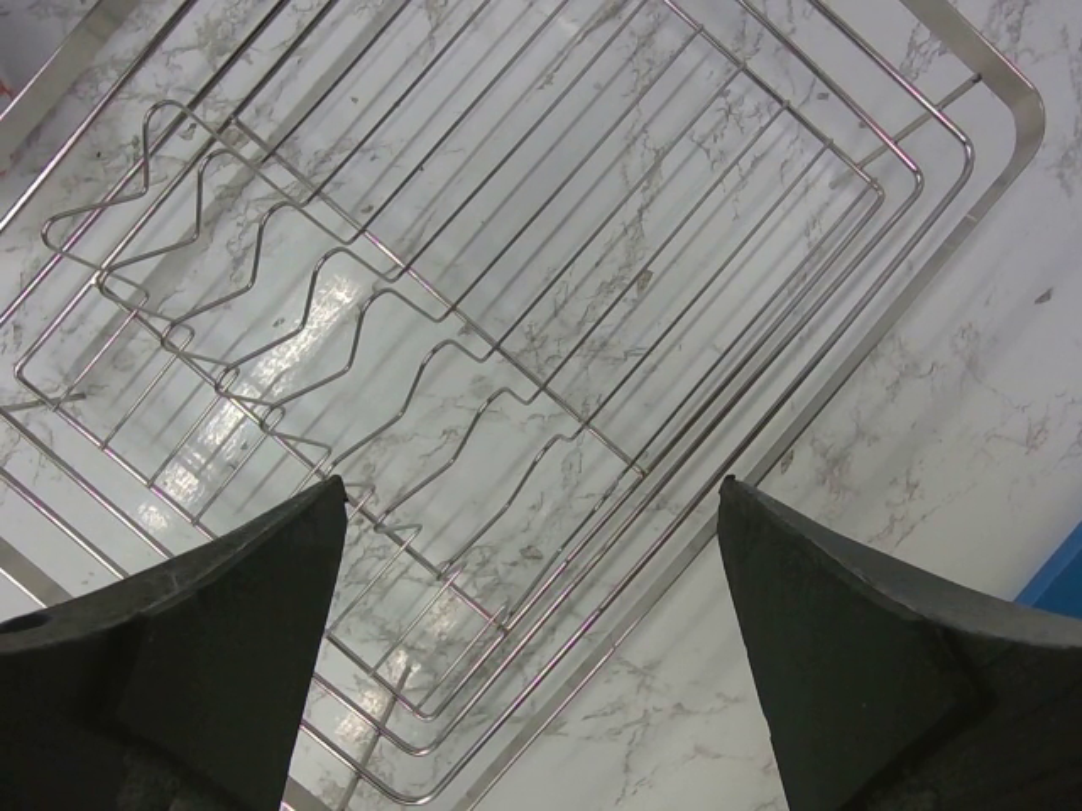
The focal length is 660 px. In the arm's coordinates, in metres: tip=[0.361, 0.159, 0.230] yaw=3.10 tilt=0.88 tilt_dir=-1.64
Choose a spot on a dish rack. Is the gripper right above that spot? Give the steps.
Dish rack: at (531, 269)
Spot straight below the gripper: (519, 451)
Gap right in the image ≈ 0.008 m
Gap up in the image ≈ 0.099 m
Image right, in the arm's axes = (cos(yaw), sin(yaw)) = (cos(3.10), sin(3.10)) = (-0.999, 0.042)
Image up, in the arm's axes = (-sin(yaw), cos(yaw)) = (-0.042, -0.999)
Move = gap right × image right + gap up × image up = 0.008 × (-0.999, 0.042) + 0.099 × (-0.042, -0.999) = (-0.012, -0.099) m
New position = tip + move = (0.361, 0.159) + (-0.012, -0.099) = (0.349, 0.060) m
Length of the move = √((-0.012)² + (-0.099)²) = 0.100 m
Lined up (within 0.02 m)? 0.100 ≥ 0.02, so no
